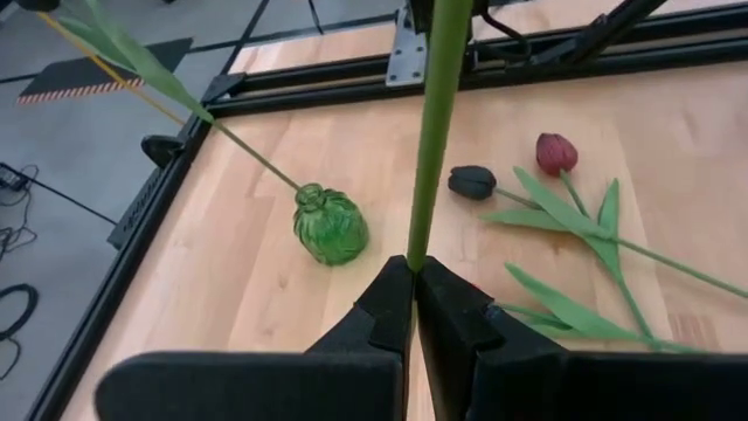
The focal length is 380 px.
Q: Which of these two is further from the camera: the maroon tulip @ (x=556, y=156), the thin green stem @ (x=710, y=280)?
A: maroon tulip
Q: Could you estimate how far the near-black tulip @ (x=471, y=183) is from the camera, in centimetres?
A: 37.1
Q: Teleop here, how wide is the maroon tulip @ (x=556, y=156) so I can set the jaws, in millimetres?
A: 36
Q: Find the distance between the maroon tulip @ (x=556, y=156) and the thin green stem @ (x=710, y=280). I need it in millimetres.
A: 154
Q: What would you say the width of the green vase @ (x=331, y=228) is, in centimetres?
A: 6.2
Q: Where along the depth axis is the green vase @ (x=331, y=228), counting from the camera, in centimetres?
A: 35.4
